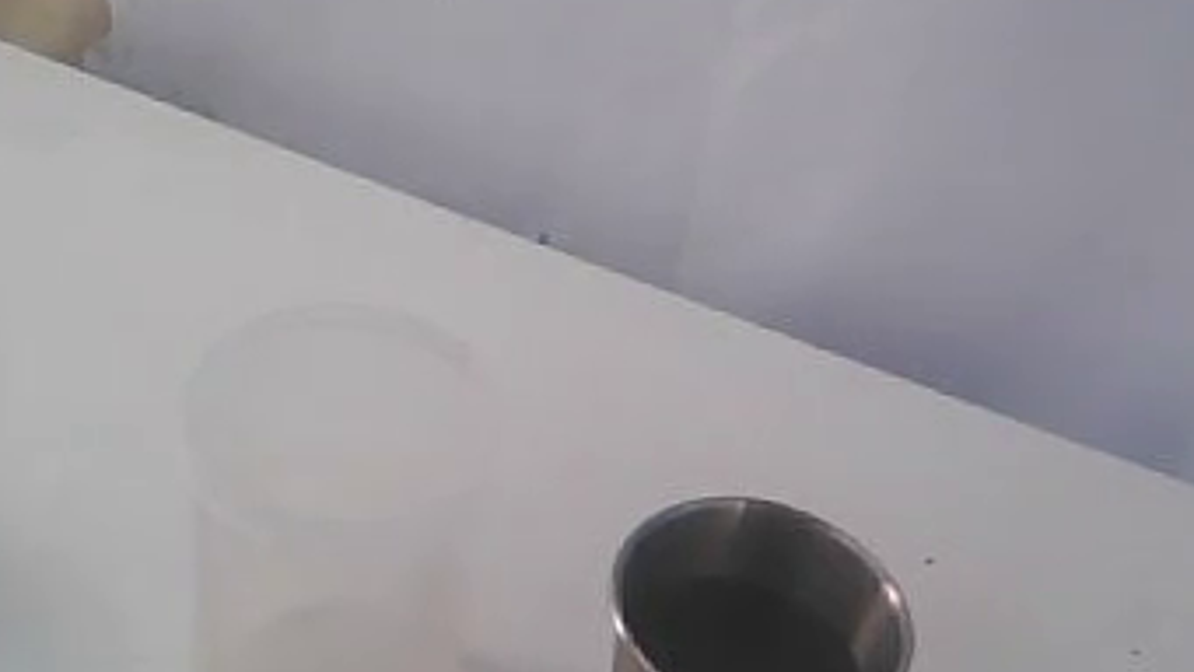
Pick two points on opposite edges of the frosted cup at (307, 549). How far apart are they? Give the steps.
True size ≈ 7.9 cm
Opposite edges: (197, 549), (460, 549)
Size in pixels = 460 − 197 = 263 px
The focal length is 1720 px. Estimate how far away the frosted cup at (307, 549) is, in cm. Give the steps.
Depth = focal length × true size / size in pixels = 1720 × 7.9 / 263 = 51.7 cm
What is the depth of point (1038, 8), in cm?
70.2
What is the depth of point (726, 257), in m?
0.839
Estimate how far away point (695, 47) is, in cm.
77.4
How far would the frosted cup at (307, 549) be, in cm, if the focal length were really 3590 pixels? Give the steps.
Depth = focal length × true size / size in pixels = 3590 × 7.9 / 263 = 107.8 cm
